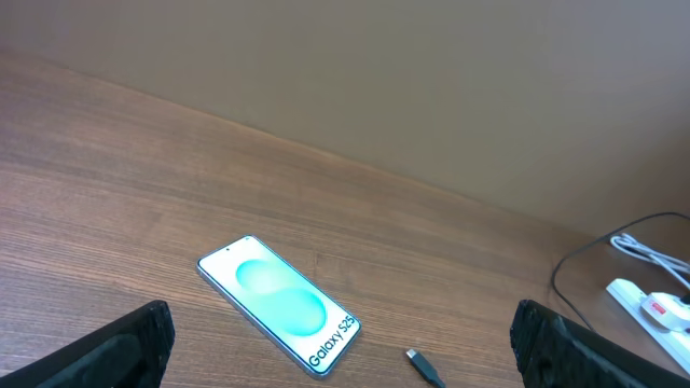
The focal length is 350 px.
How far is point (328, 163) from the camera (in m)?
0.59
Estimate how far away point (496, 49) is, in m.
0.56
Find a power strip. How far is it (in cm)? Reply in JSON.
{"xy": [619, 289], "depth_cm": 56.8}
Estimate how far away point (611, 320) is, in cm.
51.0
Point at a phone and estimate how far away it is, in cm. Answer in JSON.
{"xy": [300, 318], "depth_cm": 30.2}
